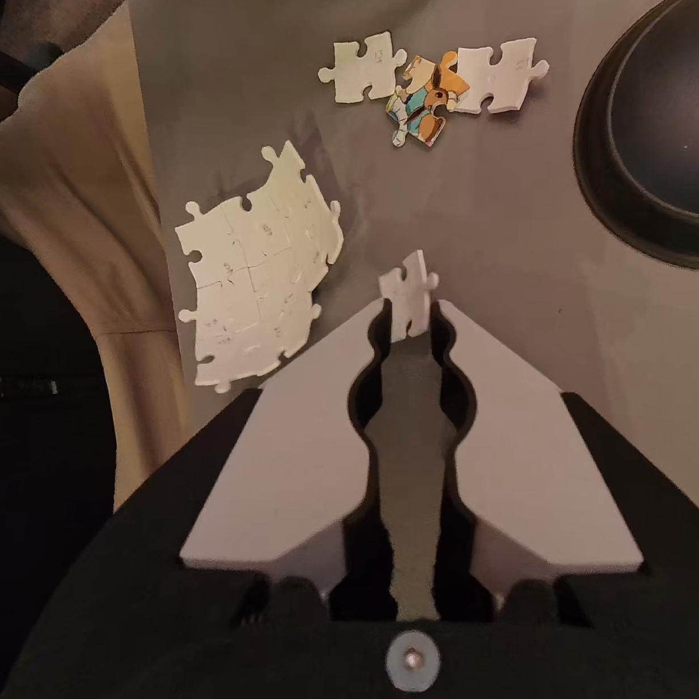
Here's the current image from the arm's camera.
The z-distance from the camera to the spot at pixel (88,59) is 33.7 cm.
The segment joining the spot at pixel (529,566) and the spot at pixel (104,134) has a length of 37.2 cm.
Along the camera's viewing axis, the spot at pixel (129,299) is 30.9 cm out.
